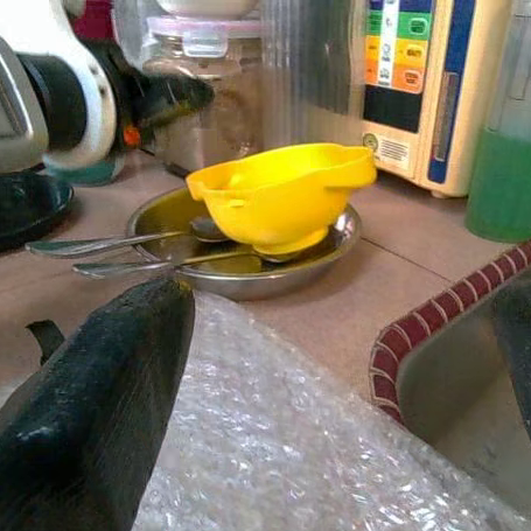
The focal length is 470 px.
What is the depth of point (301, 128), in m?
0.437
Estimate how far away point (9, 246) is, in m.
0.339
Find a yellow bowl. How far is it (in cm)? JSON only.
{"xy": [276, 201], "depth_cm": 28.3}
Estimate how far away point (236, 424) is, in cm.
19.0
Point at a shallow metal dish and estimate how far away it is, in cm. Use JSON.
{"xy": [242, 279], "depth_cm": 27.0}
